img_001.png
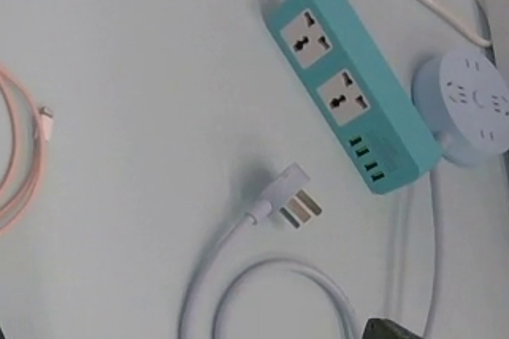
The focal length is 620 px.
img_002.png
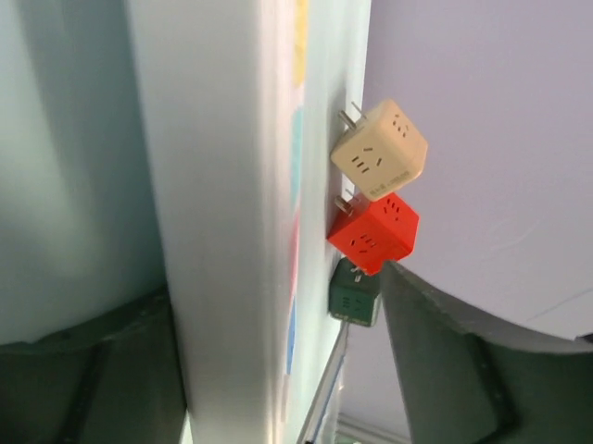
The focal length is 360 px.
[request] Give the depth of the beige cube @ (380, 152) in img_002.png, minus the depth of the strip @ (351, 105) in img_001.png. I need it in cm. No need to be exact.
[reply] -15 centimeters.
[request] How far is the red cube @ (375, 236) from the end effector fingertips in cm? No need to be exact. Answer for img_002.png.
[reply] 20 centimeters.
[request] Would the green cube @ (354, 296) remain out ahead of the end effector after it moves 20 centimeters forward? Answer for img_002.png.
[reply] No.
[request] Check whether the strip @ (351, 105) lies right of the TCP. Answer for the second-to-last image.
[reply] Yes.
